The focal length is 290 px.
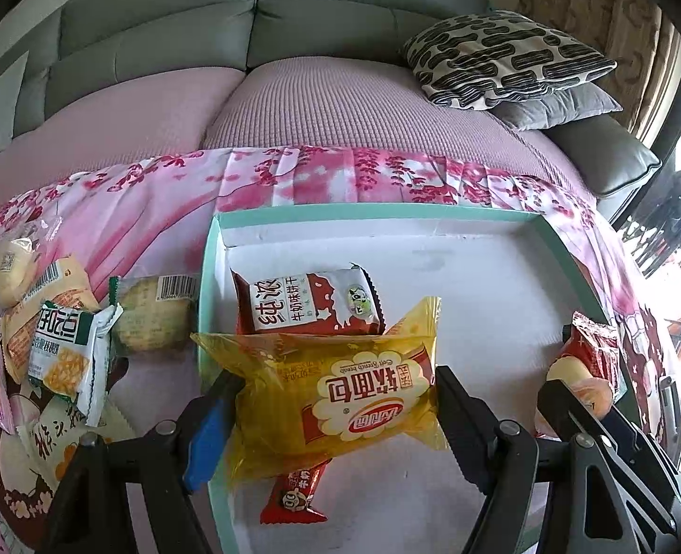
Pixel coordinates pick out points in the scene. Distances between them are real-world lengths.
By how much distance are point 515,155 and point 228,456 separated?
1.687 ft

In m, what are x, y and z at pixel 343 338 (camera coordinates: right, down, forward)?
(0.001, 0.022, 0.104)

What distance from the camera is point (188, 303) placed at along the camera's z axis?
5.72 inches

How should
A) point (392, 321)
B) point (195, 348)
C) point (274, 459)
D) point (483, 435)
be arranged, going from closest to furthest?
point (483, 435), point (274, 459), point (195, 348), point (392, 321)

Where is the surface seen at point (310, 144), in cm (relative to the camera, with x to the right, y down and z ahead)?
(-3.4, -15.3, 30.8)

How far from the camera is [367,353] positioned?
0.320ft

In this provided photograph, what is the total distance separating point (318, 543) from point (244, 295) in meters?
0.133

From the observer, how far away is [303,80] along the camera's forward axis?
438mm

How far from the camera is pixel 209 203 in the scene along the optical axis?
0.707 feet

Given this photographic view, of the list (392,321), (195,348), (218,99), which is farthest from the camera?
(218,99)

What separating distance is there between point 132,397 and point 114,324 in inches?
1.70

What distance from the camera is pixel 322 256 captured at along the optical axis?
195 millimetres

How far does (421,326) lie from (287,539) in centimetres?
12.2

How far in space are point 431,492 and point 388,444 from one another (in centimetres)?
3.8

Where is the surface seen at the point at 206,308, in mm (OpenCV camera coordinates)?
(-68, 15, 136)

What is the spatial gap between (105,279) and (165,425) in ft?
0.535

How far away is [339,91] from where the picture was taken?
40.1cm

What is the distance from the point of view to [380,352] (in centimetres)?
9.9

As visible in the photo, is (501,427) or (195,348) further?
(195,348)

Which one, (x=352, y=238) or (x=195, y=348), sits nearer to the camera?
(x=195, y=348)

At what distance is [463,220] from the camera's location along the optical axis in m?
0.221

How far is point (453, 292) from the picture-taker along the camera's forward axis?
7.60 inches

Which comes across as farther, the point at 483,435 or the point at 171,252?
the point at 171,252
